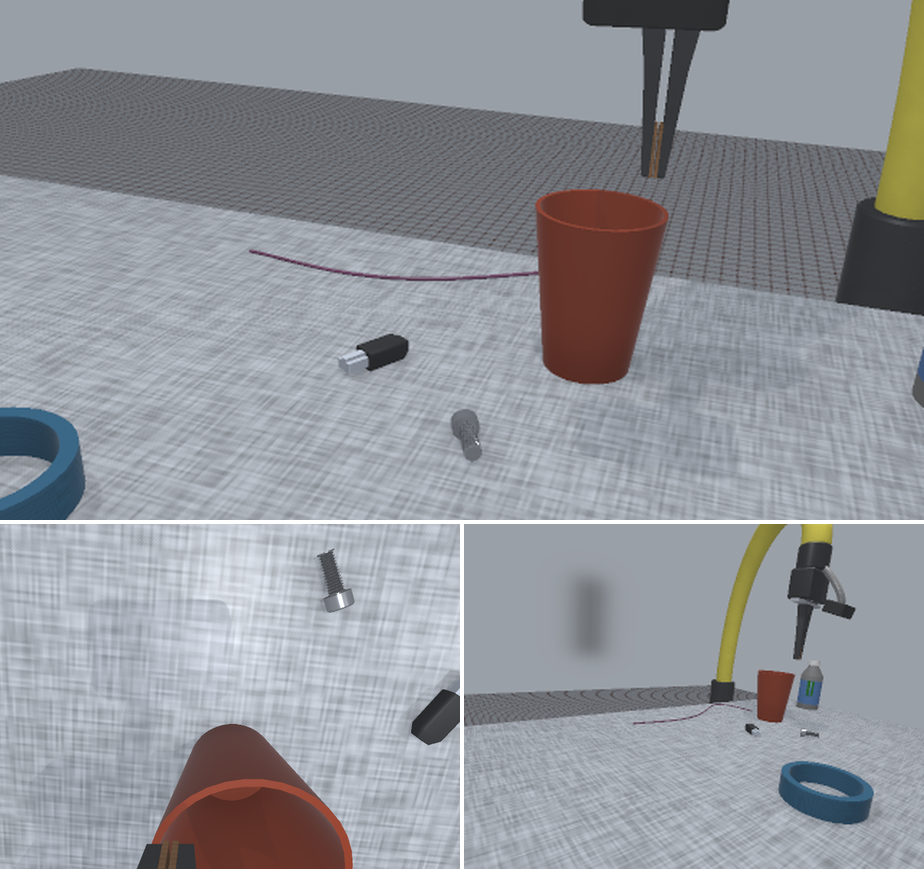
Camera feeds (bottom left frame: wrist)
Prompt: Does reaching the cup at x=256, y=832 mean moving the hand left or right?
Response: right

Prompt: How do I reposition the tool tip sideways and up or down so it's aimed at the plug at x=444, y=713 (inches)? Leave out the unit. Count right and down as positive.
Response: [+6, +0]

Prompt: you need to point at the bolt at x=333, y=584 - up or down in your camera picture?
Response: up

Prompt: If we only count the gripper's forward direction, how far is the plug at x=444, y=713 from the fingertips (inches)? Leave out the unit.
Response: 5

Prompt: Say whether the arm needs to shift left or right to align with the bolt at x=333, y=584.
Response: right

